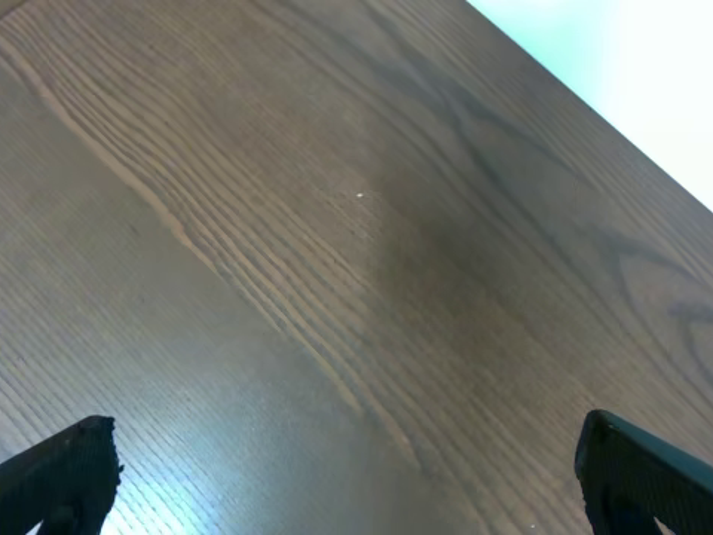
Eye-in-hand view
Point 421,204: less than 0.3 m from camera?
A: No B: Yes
A
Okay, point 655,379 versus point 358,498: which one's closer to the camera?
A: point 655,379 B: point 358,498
B
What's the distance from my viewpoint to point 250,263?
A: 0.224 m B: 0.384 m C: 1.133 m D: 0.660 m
B
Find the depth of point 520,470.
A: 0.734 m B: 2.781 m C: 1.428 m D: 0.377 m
D
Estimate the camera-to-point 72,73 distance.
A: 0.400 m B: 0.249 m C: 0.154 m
A
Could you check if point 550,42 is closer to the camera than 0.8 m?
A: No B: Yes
B
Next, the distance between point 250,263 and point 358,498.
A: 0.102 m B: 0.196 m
B
